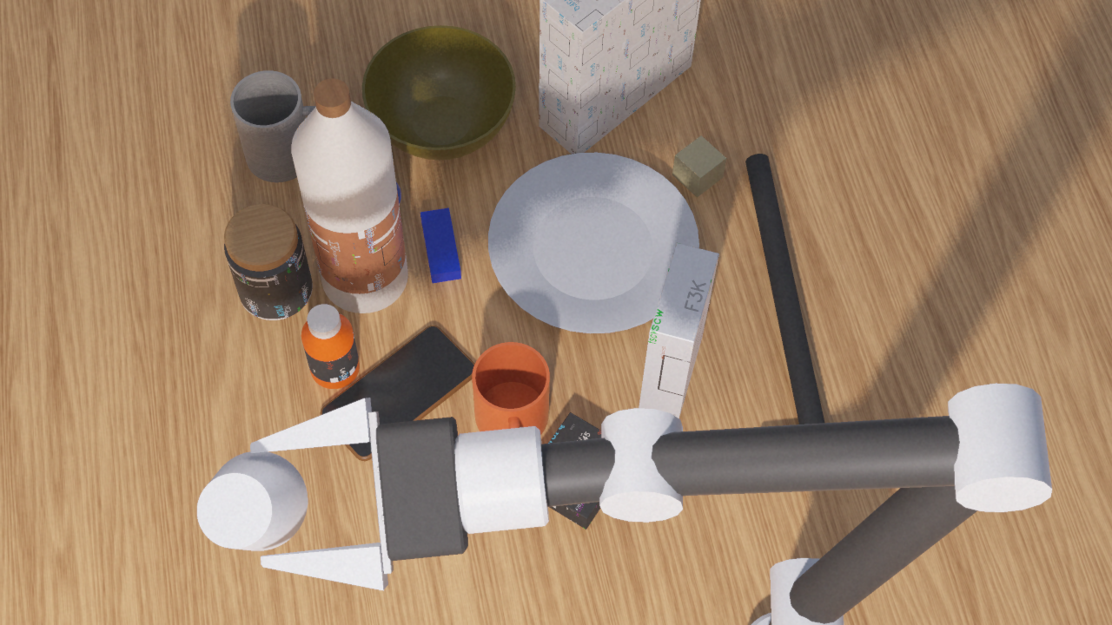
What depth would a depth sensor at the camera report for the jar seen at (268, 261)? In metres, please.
1.50 m
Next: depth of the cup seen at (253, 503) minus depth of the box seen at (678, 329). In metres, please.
-0.31 m
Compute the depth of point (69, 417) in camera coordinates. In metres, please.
1.54 m
